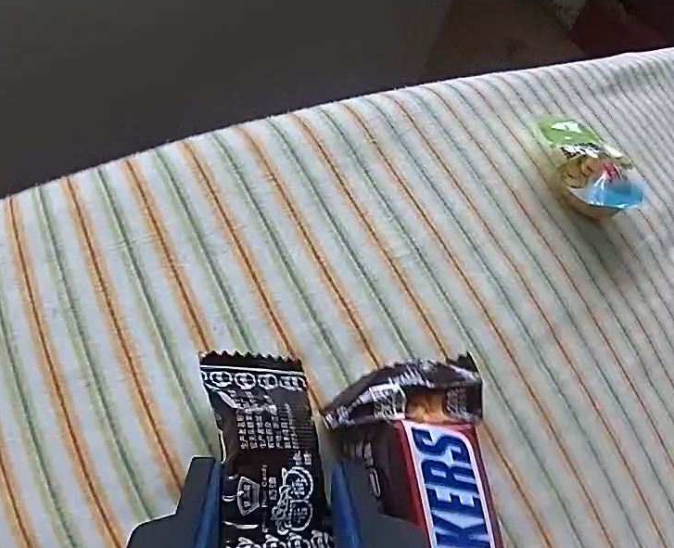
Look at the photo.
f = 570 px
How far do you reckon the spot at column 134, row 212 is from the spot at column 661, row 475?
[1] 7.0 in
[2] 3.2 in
[1] 7.0 in
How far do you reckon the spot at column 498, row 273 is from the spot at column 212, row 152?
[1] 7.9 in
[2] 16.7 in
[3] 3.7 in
[3] 3.7 in
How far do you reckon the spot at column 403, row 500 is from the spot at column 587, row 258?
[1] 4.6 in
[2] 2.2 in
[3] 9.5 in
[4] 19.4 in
[1] 4.6 in
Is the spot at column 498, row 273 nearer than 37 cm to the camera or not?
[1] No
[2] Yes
[2] Yes
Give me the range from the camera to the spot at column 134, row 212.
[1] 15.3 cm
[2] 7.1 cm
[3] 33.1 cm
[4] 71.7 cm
[1] 15.3 cm
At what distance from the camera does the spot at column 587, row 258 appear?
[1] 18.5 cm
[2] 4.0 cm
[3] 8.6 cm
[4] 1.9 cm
[1] 18.5 cm
